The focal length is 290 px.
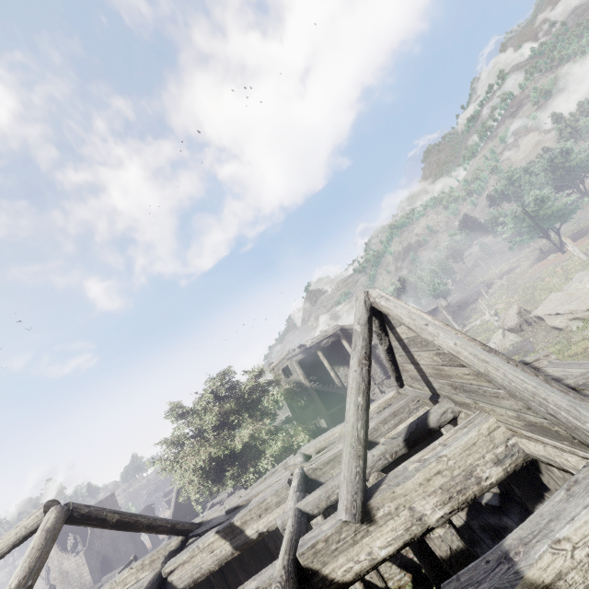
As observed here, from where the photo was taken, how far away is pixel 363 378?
20.0ft

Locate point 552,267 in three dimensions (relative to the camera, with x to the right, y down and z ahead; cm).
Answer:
(3460, -364, 3947)

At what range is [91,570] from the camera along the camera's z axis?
115 ft

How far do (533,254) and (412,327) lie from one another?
6884 cm

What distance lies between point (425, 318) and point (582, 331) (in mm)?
16714

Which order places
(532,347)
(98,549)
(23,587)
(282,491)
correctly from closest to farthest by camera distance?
(23,587)
(282,491)
(532,347)
(98,549)

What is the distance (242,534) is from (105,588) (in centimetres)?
695

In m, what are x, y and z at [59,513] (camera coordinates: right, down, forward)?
(-5.50, 5.11, 6.88)

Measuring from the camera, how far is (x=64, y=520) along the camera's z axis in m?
6.87

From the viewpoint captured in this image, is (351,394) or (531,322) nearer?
(351,394)

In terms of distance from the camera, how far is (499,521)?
7027 mm

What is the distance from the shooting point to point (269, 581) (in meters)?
4.80

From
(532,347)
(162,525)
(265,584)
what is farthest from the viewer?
(532,347)

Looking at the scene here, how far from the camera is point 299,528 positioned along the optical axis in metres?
5.86

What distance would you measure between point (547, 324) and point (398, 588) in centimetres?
2134

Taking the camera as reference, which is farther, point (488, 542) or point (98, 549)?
point (98, 549)

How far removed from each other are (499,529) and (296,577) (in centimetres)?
530

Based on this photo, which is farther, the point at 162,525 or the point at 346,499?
the point at 162,525

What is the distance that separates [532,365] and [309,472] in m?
6.50

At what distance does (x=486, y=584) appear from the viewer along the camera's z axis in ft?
8.79

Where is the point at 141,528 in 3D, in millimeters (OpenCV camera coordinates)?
(-4524, 6915, 8695)

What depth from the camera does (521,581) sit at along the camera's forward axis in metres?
2.56

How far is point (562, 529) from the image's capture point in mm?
2635
